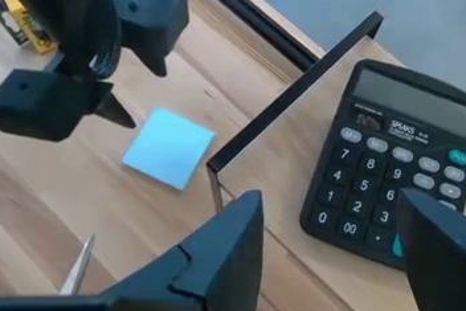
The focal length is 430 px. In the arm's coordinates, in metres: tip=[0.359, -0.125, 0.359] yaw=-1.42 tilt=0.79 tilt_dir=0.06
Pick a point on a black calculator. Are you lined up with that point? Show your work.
Black calculator: at (397, 159)
Going straight down, the gripper lands at: (274, 298)
Error right in the image ~ 0.086 m
Error up in the image ~ 0.094 m
Image right, in the arm's axes = (cos(yaw), sin(yaw)) = (cos(-1.42), sin(-1.42)) = (0.150, -0.989)
Image up, in the arm's axes = (-sin(yaw), cos(yaw)) = (0.989, 0.150)
Move = error right * image right + error up * image up = 0.086 * (0.150, -0.989) + 0.094 * (0.989, 0.150) = (0.106, -0.071) m
Goal = tip + move = (0.359, -0.125) + (0.106, -0.071) = (0.465, -0.196) m
Distance to move = sqrt(0.106**2 + (-0.071)**2) = 0.128 m
Lined up (within 0.02 m)? 0.128 >= 0.02, so no
